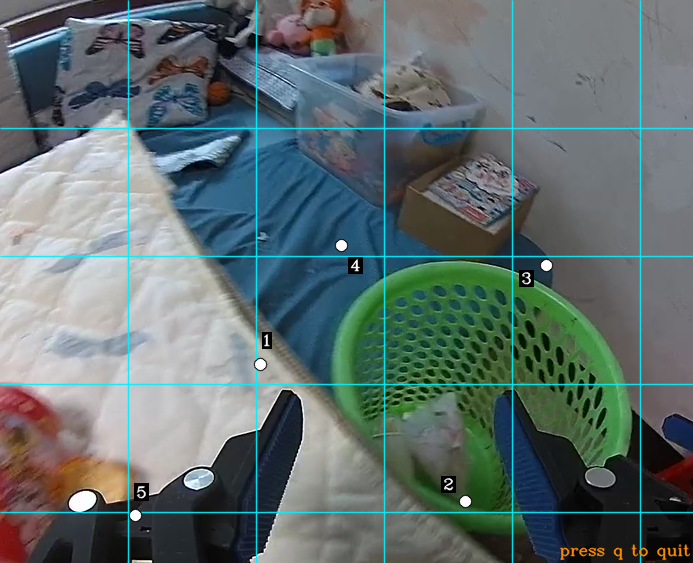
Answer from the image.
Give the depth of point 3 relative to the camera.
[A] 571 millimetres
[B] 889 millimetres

[B]

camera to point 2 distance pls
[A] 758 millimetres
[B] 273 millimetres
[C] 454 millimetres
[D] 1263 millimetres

[C]

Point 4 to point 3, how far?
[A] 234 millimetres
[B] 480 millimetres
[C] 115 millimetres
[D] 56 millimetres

[B]

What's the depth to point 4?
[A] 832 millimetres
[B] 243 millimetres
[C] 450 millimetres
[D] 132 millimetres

[A]

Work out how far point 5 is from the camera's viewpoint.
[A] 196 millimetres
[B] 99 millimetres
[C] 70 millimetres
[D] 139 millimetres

[C]

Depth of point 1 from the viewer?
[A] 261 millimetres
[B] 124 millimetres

[A]

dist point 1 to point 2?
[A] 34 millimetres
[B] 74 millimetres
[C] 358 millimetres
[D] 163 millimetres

[C]

